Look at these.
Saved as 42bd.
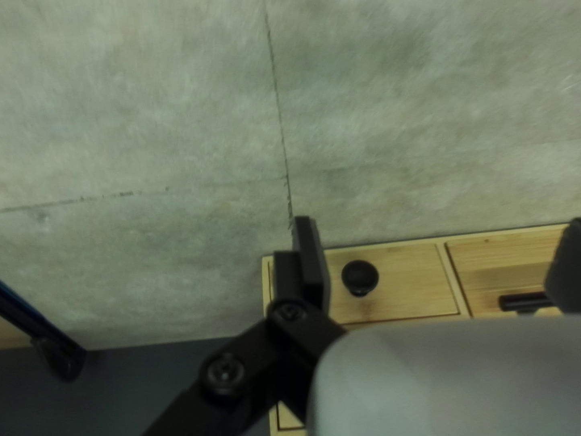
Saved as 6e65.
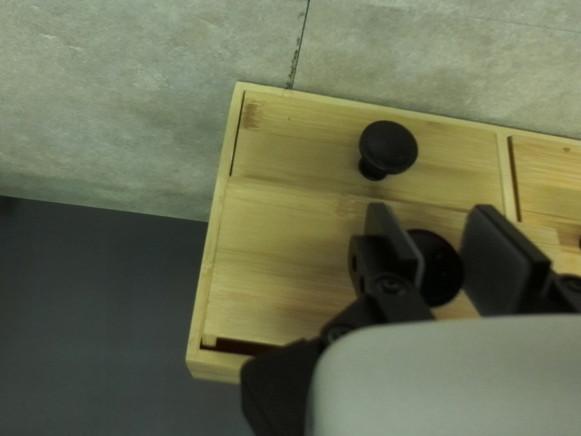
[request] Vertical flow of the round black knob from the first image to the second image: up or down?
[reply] Up
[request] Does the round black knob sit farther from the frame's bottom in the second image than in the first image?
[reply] Yes
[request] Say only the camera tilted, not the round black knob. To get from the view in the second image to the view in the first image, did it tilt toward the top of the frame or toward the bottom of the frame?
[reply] Toward the top of the frame
